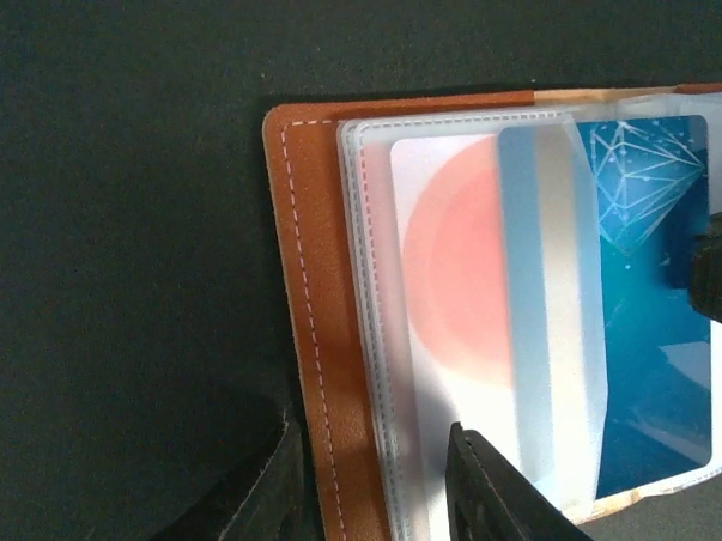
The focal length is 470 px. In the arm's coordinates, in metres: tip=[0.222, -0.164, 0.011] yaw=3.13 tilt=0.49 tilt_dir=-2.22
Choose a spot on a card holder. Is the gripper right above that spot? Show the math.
Card holder: pixel (317, 359)
Where the gripper would land: (373, 450)
Error right in the image ≈ -0.011 m
Error up in the image ≈ 0.020 m
Image right, in the arm's axes = (cos(yaw), sin(yaw)) = (cos(3.13), sin(3.13)) = (-1.000, 0.012)
Image up, in the arm's axes = (-sin(yaw), cos(yaw)) = (-0.012, -1.000)
Move = error right × image right + error up × image up = -0.011 × (-1.000, 0.012) + 0.020 × (-0.012, -1.000) = (0.011, -0.020) m
New position = tip + move = (0.222, -0.164) + (0.011, -0.020) = (0.233, -0.184) m
Distance to move = √(0.011² + (-0.020)²) = 0.023 m
Lined up (within 0.02 m)? 0.023 ≥ 0.02, so no
